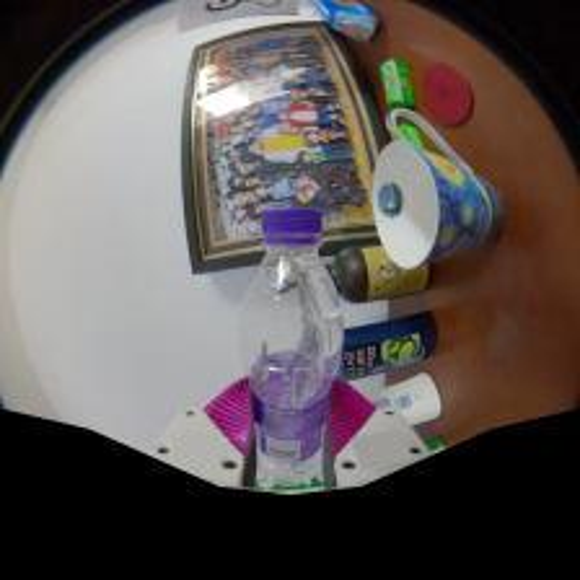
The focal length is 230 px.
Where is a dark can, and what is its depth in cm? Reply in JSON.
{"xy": [389, 270], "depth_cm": 24.4}
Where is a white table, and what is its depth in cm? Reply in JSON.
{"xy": [104, 312], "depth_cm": 41.7}
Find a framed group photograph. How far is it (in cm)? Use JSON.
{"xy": [280, 135], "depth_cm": 30.0}
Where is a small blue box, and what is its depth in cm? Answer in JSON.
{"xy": [394, 340], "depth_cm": 25.5}
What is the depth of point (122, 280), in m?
0.404
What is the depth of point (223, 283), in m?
0.411
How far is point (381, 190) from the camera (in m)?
0.177
